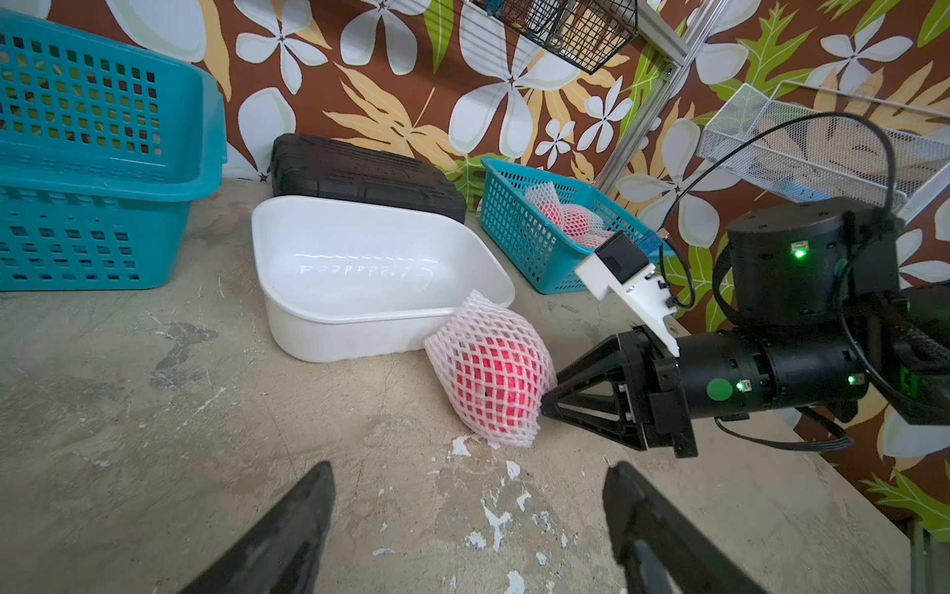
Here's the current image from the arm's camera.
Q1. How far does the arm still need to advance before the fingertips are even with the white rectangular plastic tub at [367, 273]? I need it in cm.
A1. 29.2

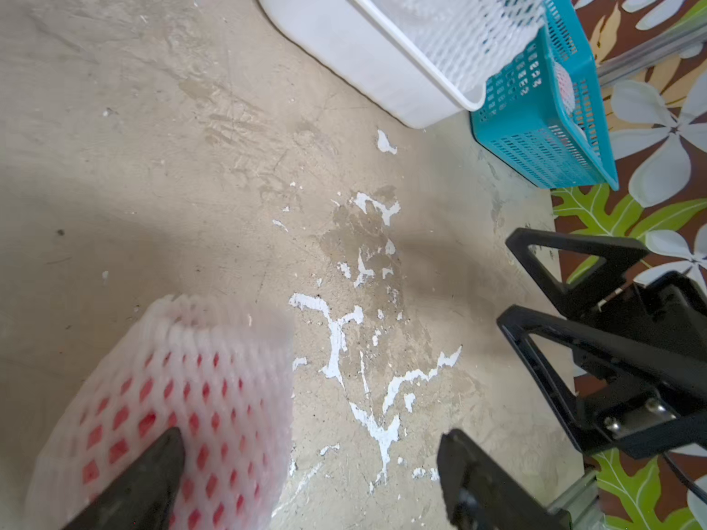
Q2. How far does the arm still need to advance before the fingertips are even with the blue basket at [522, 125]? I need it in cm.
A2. 35.7

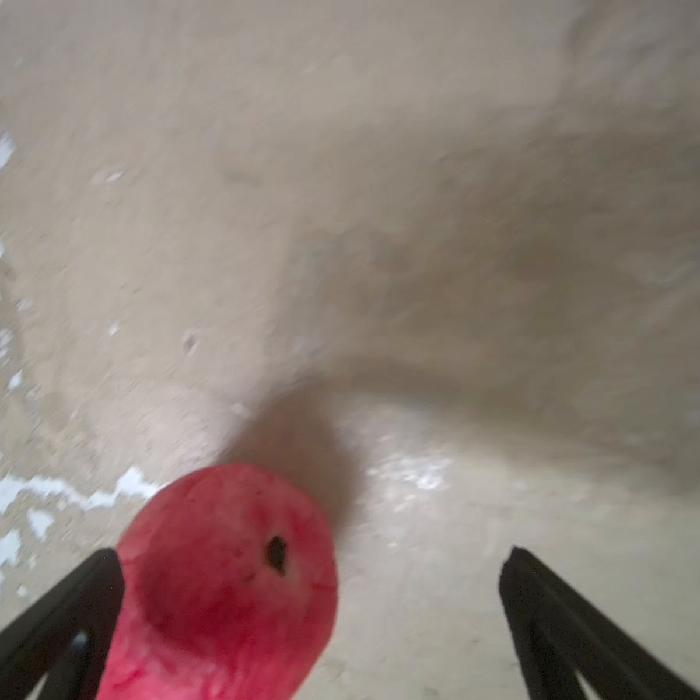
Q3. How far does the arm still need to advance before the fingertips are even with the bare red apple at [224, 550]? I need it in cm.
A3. 1.1

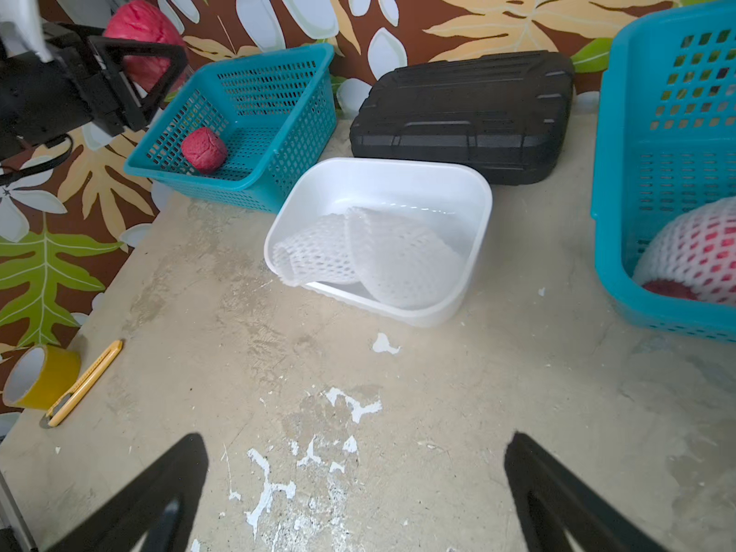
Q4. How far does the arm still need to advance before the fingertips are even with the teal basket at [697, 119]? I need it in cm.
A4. 26.2

